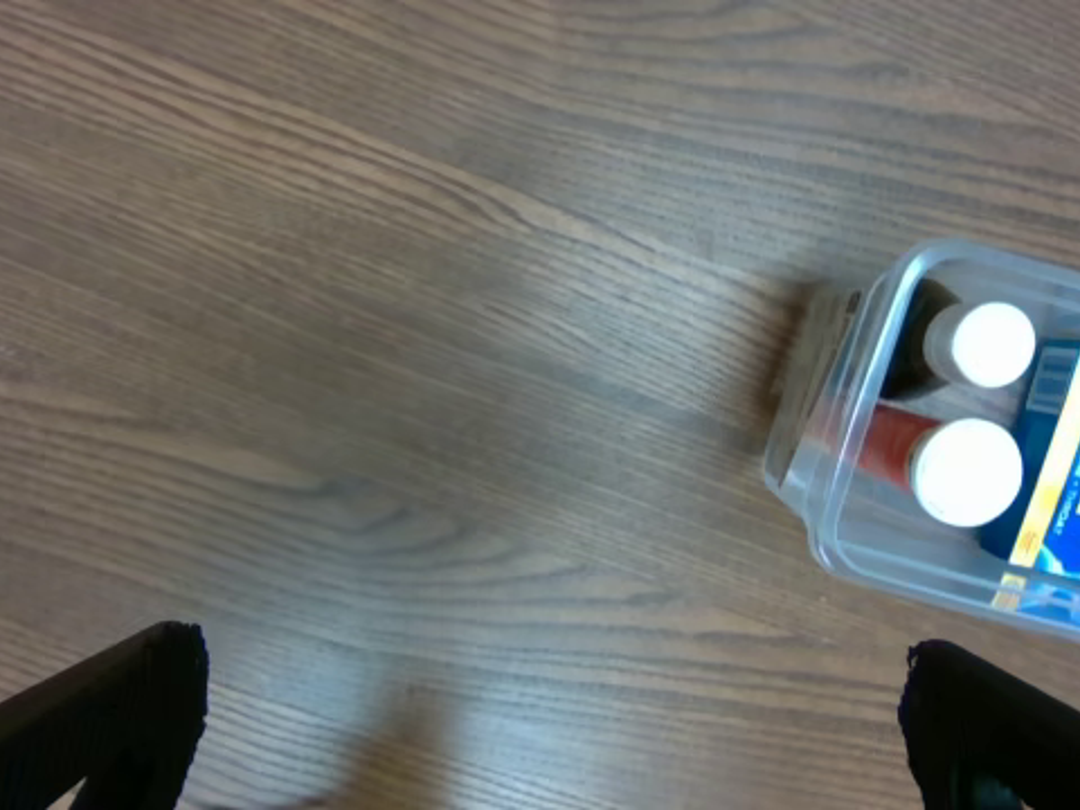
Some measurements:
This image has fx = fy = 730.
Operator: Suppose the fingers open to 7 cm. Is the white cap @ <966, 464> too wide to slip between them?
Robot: no
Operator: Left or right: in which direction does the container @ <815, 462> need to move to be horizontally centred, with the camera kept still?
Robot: left
